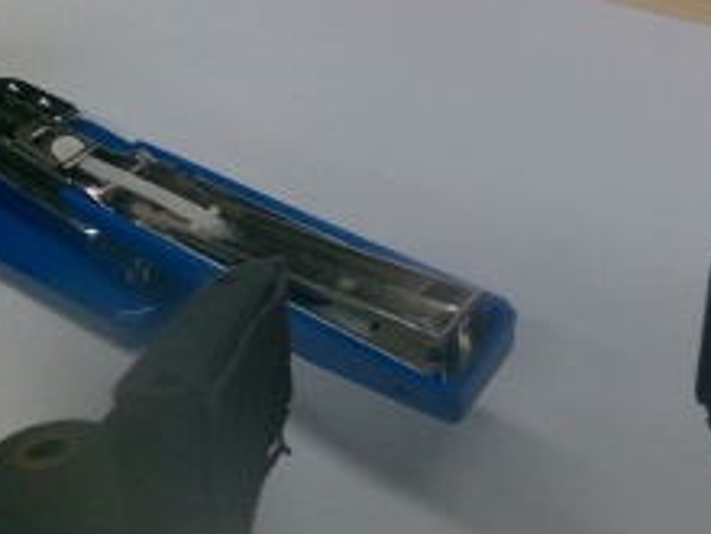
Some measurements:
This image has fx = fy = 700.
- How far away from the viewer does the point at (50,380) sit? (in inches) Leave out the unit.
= 7.1
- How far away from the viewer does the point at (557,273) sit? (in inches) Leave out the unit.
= 7.2
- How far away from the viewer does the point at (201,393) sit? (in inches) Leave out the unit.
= 2.7
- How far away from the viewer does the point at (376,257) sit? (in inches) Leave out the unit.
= 5.6
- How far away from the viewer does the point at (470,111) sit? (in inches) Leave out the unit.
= 9.3
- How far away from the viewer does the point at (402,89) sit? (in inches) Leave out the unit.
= 9.9
